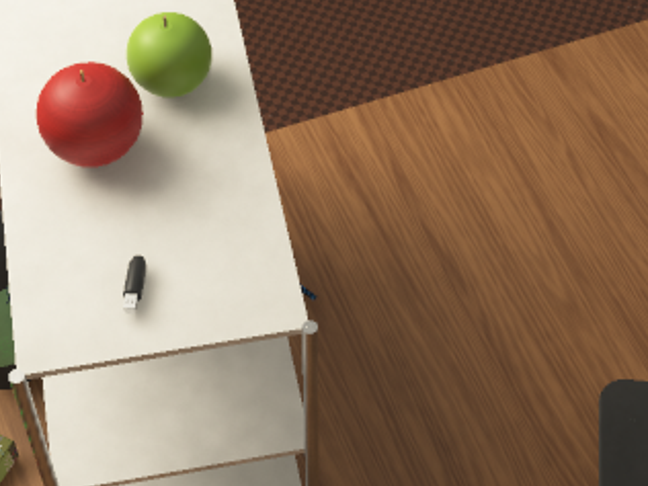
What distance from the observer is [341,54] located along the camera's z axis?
115.18 inches

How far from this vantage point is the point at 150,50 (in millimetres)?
1103

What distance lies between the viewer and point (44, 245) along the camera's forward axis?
106.3 cm

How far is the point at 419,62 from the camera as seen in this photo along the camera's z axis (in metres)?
2.91

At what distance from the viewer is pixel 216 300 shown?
3.393 feet

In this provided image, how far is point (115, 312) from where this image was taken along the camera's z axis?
102.8cm

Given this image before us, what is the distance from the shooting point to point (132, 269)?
40.70 inches

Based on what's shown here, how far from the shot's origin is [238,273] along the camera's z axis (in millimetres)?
1048

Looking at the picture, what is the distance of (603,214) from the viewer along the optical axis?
1514 mm
